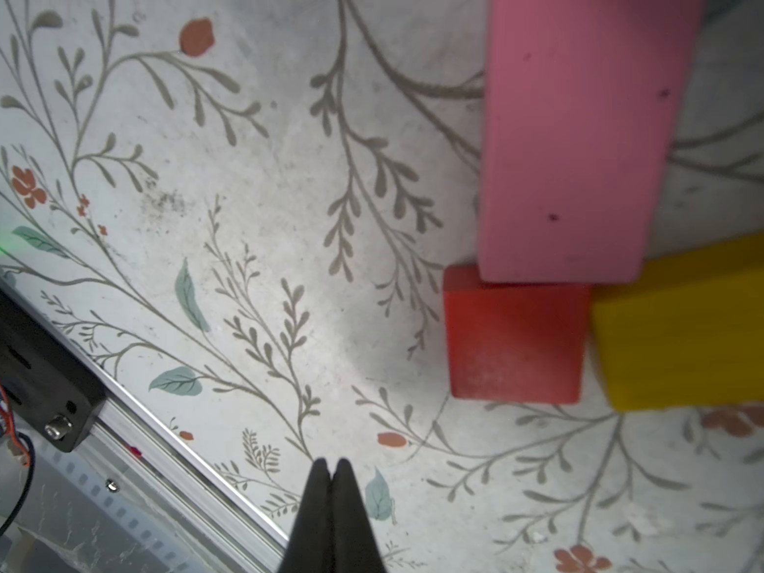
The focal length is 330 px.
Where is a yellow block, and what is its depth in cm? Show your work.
Position in the image: (708, 334)
Endpoints: (704, 248), (723, 404)
Size in pixels = √((723 − 704)² + (404 − 248)²) = 157 px
Real size ≈ 3.1 cm
Distance from the camera = focal length × real size ÷ size in pixels = 330 × 3.1 ÷ 157 = 6.5 cm
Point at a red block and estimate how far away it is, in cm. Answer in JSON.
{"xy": [518, 328], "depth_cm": 7.5}
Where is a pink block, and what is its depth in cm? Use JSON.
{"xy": [587, 62], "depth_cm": 5.4}
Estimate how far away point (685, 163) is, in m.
0.07
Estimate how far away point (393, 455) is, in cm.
12.5
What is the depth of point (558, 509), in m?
0.11
